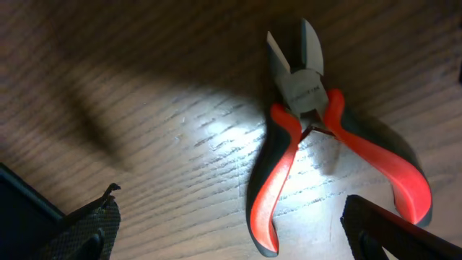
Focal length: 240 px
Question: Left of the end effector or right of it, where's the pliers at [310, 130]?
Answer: right

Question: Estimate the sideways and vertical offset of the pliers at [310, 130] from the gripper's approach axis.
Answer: right 3.3 centimeters, then up 3.2 centimeters

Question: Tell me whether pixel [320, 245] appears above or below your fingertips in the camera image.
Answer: below

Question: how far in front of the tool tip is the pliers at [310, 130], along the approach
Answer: around 1.3 centimeters

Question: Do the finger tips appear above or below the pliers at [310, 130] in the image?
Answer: below

